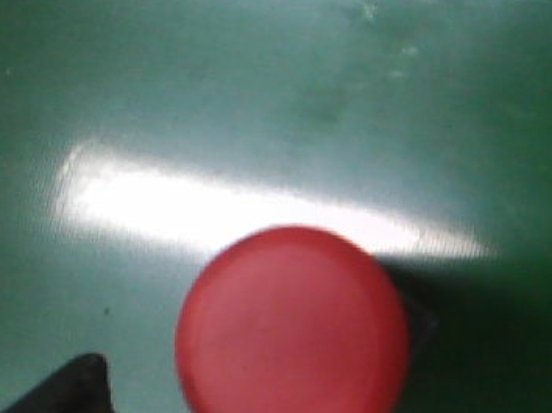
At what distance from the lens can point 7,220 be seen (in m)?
0.218

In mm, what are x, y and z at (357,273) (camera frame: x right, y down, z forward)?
(13, 11, 121)

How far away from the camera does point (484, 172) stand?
0.631 feet

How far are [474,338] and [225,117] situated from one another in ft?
0.287

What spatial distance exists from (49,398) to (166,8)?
0.454ft

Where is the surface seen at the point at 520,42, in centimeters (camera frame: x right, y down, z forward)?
(6.3, -4.2, 19.3)

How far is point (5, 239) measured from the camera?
218mm

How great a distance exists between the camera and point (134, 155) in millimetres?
213

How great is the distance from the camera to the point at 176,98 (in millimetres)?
212

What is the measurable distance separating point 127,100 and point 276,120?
42 millimetres

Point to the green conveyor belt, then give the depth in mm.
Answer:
(490, 123), 193 mm

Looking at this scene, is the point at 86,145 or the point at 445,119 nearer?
the point at 445,119

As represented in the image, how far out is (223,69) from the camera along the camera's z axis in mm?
210

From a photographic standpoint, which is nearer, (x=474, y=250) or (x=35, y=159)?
(x=474, y=250)

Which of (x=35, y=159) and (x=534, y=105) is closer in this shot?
(x=534, y=105)

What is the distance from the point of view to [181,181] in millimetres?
209

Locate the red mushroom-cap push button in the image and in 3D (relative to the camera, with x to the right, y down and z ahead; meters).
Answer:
[292, 348], at (0.003, 0.022, 0.120)

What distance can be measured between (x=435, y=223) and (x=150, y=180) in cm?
7.7

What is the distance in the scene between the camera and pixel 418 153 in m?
0.196
